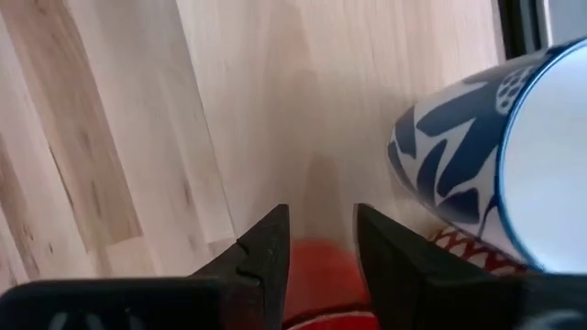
<question>Which way is the slate-blue mug from the fingertips, left or right, and how far?</question>
<answer>right 4.9 centimeters</answer>
